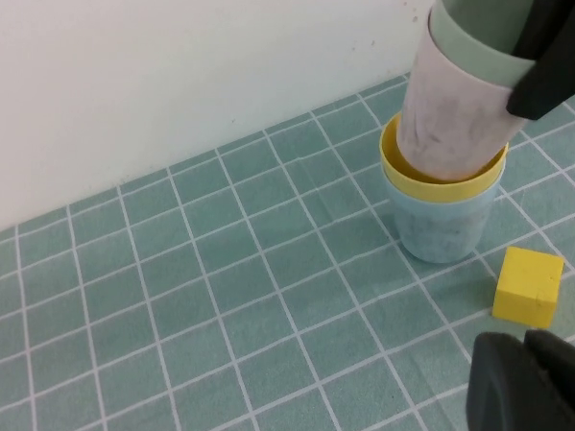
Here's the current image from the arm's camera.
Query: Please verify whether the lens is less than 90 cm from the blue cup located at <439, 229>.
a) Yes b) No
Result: a) Yes
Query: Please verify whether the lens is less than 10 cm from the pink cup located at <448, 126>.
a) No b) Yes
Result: a) No
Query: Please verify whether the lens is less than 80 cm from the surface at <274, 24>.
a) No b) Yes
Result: b) Yes
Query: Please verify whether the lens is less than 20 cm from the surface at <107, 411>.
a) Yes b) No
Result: b) No
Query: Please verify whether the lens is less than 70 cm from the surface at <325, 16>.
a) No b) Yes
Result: b) Yes
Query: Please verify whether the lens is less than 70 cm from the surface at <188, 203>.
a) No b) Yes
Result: b) Yes
